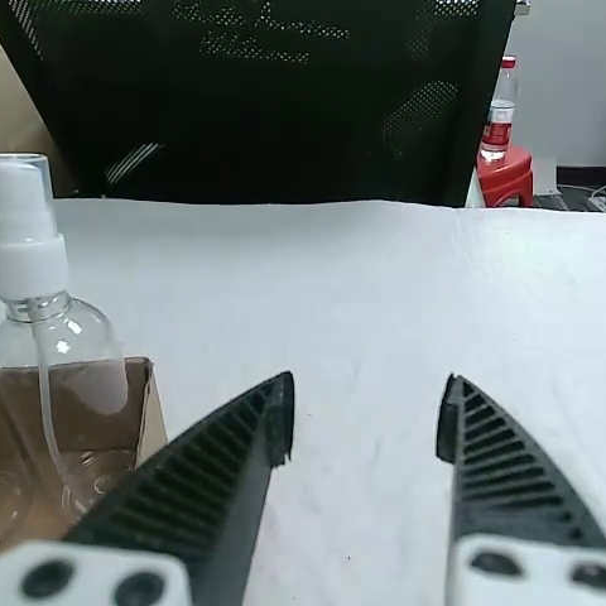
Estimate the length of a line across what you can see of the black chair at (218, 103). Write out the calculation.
True size ≈ 45.2 cm
Edges: (34, 103), (489, 103)
Apparent size = 489 − 34 = 455 px
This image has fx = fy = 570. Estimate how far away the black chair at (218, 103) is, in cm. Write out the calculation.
Depth = focal length × true size / apparent size = 570 × 45.2 / 455 = 56.6 cm
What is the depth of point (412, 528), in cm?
23.3
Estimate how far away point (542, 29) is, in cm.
173.9
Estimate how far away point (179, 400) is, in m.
0.289
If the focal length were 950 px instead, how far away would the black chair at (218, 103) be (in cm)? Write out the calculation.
Depth = focal length × true size / apparent size = 950 × 45.2 / 455 = 94.4 cm
